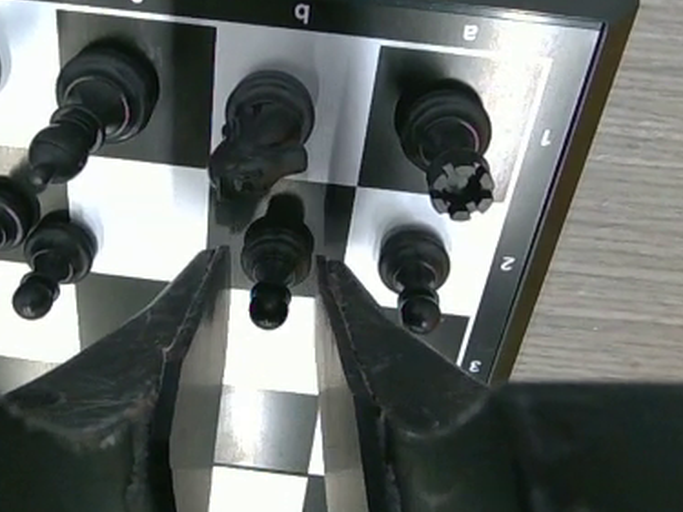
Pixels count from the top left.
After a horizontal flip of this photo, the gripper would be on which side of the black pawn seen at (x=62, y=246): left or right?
Left
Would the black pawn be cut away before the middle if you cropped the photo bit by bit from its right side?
No
